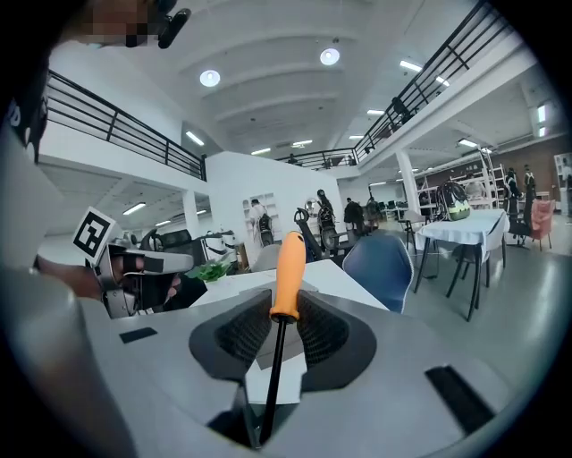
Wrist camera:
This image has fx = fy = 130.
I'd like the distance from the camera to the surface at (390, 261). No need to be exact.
Roughly 2 feet

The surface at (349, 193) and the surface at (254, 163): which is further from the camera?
The surface at (349, 193)

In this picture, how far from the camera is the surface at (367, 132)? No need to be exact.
Roughly 12 feet

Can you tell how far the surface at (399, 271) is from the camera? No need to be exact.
Roughly 2 feet

